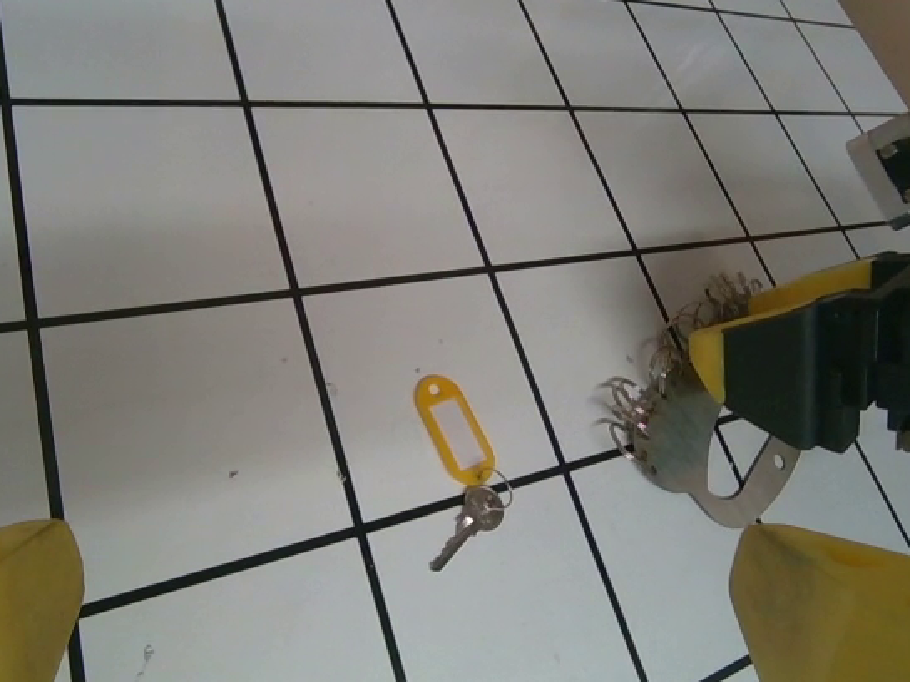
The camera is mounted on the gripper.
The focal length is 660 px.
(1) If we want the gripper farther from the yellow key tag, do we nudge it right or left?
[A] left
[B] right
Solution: A
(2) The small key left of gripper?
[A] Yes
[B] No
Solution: B
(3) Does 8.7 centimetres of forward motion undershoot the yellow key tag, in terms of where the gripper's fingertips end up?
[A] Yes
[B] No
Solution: A
